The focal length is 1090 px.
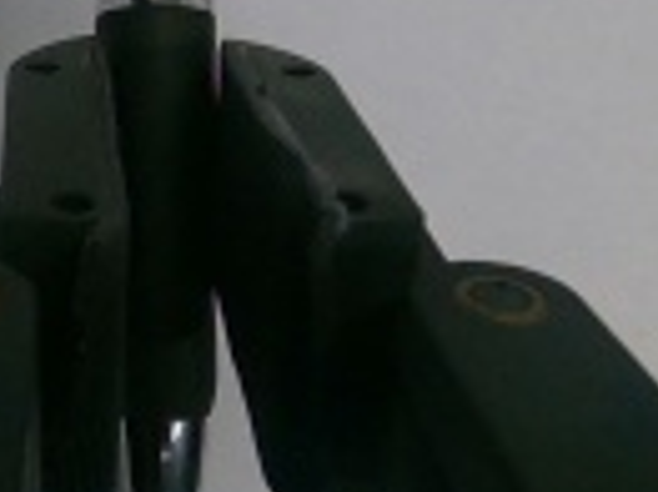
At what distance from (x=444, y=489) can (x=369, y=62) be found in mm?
89

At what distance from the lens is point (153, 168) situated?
0.313 ft

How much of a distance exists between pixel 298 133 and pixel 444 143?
7.6 centimetres

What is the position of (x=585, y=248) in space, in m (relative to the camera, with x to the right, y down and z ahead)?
(0.037, 0.000, 0.175)

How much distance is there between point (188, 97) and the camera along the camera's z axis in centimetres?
9.6

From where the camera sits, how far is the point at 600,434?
0.225ft

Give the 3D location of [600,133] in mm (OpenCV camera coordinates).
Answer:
(40, -18, 177)

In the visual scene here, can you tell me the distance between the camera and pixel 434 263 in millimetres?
84

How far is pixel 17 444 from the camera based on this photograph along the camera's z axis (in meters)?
0.060

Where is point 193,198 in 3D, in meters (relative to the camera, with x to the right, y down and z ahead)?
(-0.012, -0.004, 0.098)

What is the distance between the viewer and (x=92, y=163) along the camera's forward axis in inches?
3.22

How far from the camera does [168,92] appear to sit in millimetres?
95

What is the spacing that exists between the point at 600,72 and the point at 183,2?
98 millimetres

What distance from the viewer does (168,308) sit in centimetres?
9.7

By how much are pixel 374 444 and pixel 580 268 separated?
95mm

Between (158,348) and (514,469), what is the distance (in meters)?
0.041

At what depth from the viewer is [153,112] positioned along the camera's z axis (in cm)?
9.5

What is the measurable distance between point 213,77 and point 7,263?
32 mm
